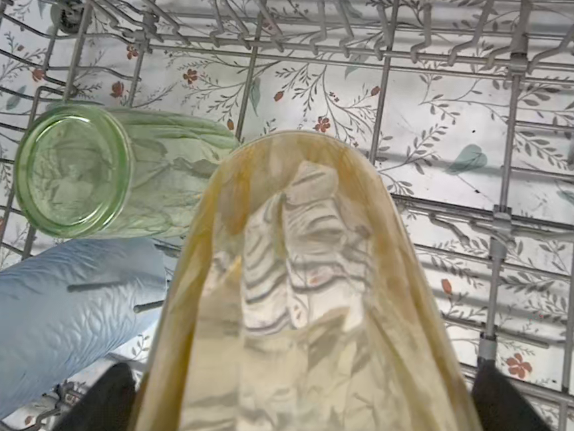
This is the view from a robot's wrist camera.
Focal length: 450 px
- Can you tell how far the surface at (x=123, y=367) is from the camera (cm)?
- Around 9.6 centimeters.
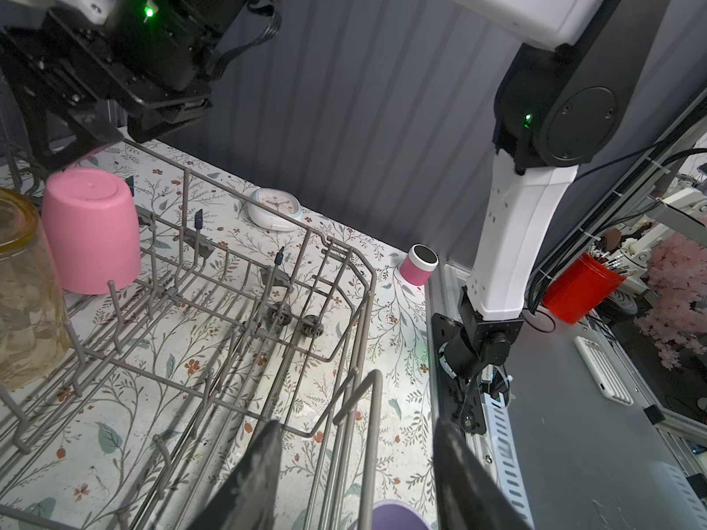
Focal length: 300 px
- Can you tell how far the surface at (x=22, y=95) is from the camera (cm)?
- Around 19.3 centimeters.
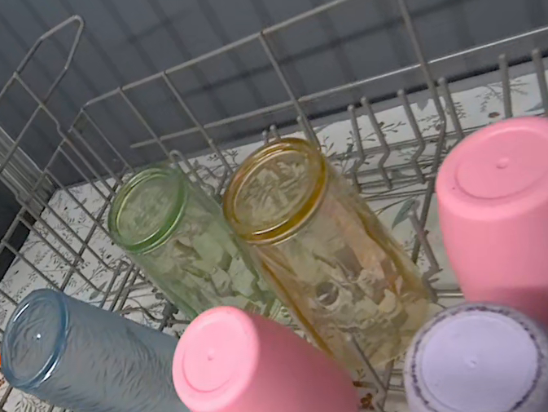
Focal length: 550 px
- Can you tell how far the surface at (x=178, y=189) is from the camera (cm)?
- Around 34.8 centimeters.
